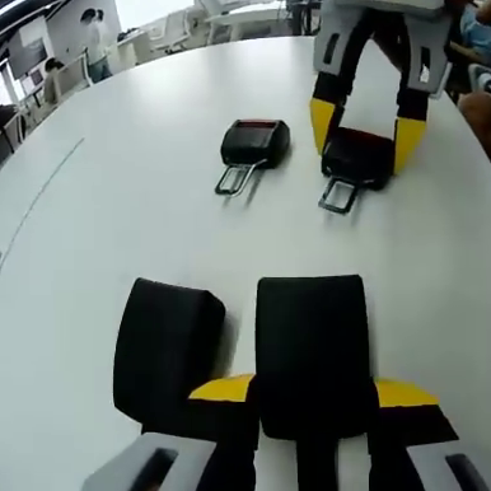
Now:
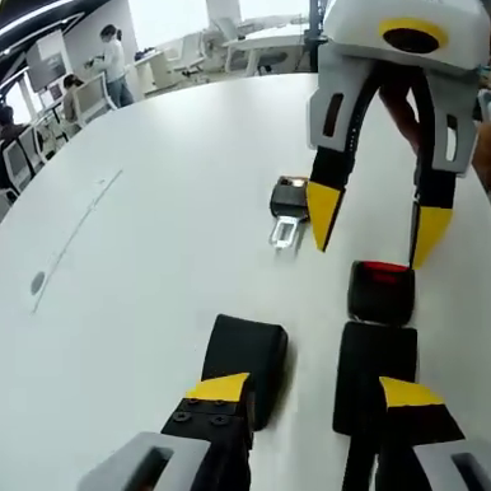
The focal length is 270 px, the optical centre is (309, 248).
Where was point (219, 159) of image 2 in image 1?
[178, 115]
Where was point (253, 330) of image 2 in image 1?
[175, 295]
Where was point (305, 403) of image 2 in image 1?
hidden
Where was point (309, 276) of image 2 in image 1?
[260, 229]
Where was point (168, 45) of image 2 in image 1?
[152, 24]
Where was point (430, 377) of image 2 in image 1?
[417, 359]
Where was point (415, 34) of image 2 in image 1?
moved
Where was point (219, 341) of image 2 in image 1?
[137, 307]
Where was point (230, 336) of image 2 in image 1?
[149, 302]
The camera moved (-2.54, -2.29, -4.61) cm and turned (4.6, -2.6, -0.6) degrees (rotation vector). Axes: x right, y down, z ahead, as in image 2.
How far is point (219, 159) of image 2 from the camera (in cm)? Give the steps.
Match in image 1: (178, 115)
Lens distortion: too large to triangulate
Depth ~ 35.1 cm
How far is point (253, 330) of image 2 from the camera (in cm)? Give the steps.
Match in image 1: (175, 295)
Lens distortion: too large to triangulate
Depth ~ 17.3 cm
